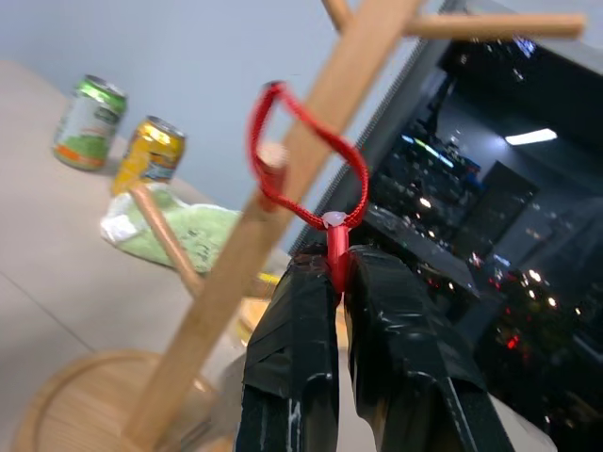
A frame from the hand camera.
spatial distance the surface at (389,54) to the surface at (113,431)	23.5 cm.
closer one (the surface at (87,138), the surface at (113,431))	The surface at (113,431).
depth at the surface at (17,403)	19.7 cm.
